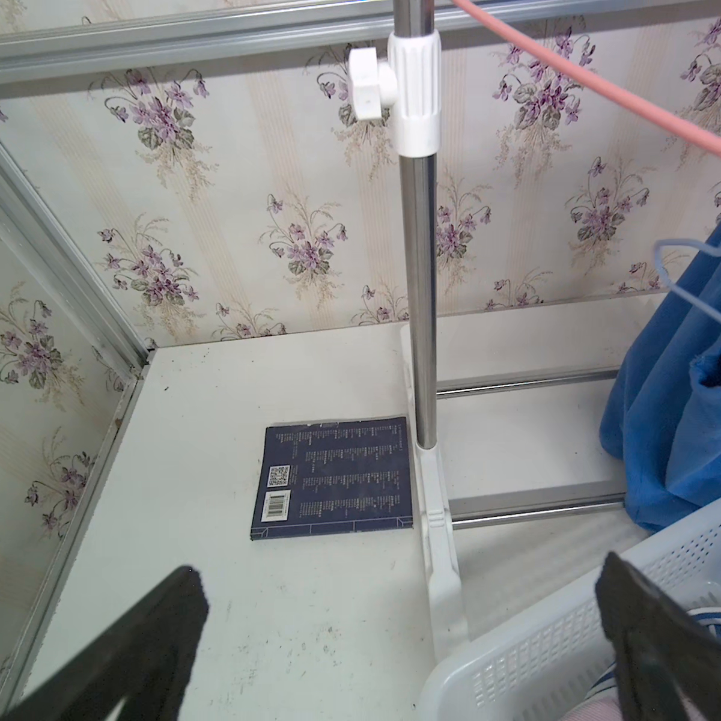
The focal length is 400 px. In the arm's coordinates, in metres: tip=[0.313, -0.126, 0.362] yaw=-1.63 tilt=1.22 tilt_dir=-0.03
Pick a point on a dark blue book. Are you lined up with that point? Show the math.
Dark blue book: pixel (335, 469)
Going straight down, the gripper lands at: (426, 698)
Error right in the picture ≈ -0.105 m
Error up in the picture ≈ 0.214 m
Picture right, in the arm's axes = (cos(yaw), sin(yaw)) = (cos(-1.63), sin(-1.63)) = (-0.059, -0.998)
Picture up, in the arm's axes = (-sin(yaw), cos(yaw)) = (0.998, -0.059)
Move = error right × picture right + error up × picture up = -0.105 × (-0.059, -0.998) + 0.214 × (0.998, -0.059) = (0.220, 0.092) m
New position = tip + move = (0.313, -0.126) + (0.220, 0.092) = (0.533, -0.034) m
Distance to move = √(0.220² + 0.092²) = 0.238 m
Lined up (within 0.02 m)? 0.238 ≥ 0.02, so no
